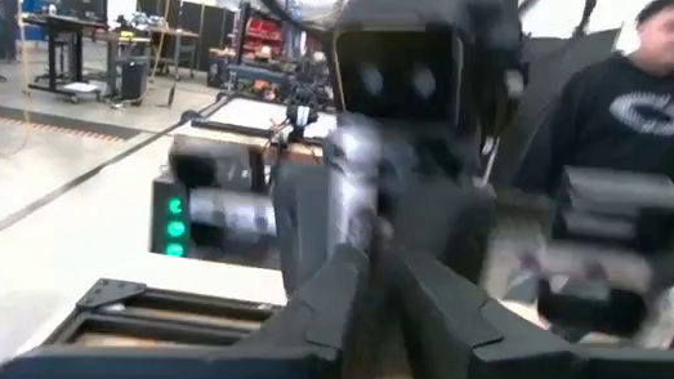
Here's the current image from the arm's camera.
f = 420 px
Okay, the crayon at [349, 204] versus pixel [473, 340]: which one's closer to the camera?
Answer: Pixel [473, 340]
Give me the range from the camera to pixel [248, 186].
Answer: 7.0 inches
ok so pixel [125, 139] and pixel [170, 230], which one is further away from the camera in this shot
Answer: Pixel [125, 139]
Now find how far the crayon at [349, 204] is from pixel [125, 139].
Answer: 168.3 inches
